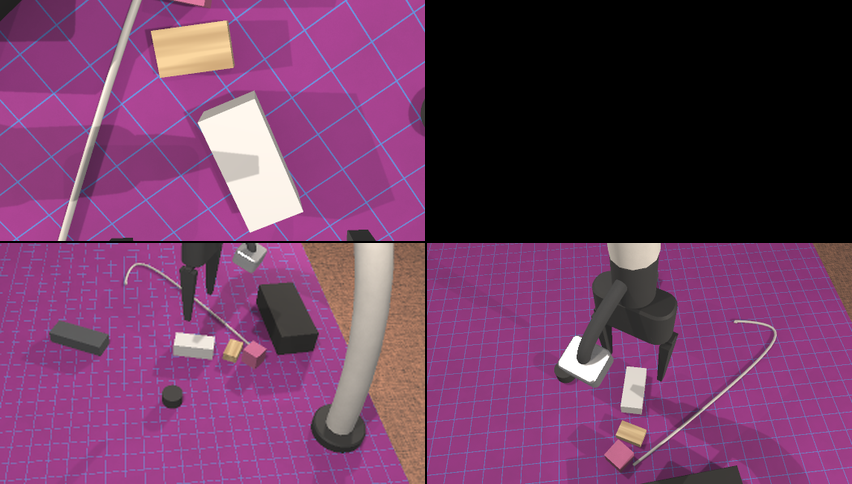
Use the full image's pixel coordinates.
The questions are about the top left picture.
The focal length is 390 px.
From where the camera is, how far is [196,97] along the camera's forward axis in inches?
9.65

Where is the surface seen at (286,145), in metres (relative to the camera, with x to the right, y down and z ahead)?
(0.049, 0.016, 0.247)

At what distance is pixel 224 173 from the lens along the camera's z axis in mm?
226

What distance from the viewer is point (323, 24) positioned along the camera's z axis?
0.741 feet

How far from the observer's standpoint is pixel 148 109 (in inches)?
9.85

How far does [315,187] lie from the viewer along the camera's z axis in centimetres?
25.2

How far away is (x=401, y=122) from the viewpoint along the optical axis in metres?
0.23

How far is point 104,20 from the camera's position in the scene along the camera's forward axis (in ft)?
0.79

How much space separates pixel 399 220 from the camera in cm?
25.2
